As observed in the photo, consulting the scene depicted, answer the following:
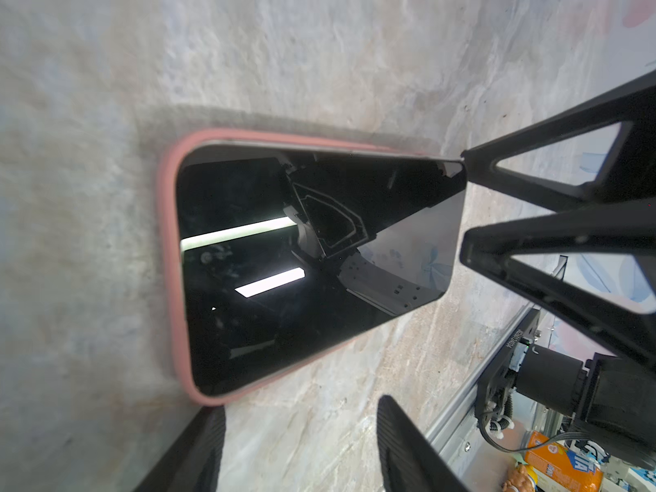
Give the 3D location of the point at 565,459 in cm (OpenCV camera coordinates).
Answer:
(46.4, 39.4, 58.6)

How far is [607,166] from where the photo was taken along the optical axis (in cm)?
14.3

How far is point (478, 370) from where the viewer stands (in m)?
0.313

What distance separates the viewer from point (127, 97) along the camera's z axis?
0.061m

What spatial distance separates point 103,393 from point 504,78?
0.276 metres

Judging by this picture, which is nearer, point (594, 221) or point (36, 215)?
point (36, 215)

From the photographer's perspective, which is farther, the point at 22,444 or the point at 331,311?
the point at 331,311

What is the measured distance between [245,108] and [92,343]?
0.073 m

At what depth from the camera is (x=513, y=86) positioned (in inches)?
8.93

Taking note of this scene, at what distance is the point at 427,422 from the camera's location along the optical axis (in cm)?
23.7

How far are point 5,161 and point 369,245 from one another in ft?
0.350

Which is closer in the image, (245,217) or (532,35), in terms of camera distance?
(245,217)

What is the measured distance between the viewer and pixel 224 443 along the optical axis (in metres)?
0.096

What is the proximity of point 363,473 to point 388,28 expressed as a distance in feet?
0.743

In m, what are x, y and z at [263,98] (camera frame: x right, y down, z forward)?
(-0.021, -0.043, 0.085)

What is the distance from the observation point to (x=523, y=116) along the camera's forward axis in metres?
0.255

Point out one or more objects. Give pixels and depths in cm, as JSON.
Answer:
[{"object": "soft salmon-pink phone case", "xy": [170, 255], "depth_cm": 6.7}]

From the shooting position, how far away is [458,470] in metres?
0.316
